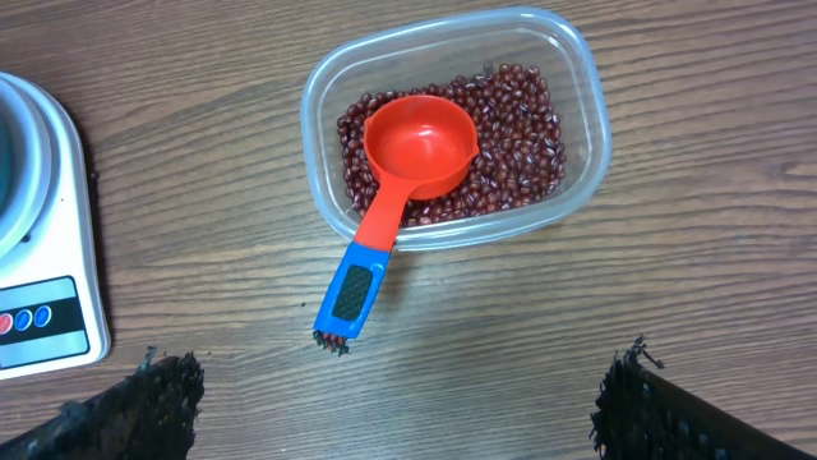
Hey, is the hand aimed at the container near (418, 55) to within about 4 centimeters? (Y/N)
N
Would a 24 centimeters advance of the TCP along its approach vector fall short of the container near (418, 55)? (Y/N)
N
What distance lies between the scoop near (421, 147) and the tips of the gripper? Round it.
about 19 centimeters
what is distance of the blue grip to the camera
Round it.
about 19 centimeters
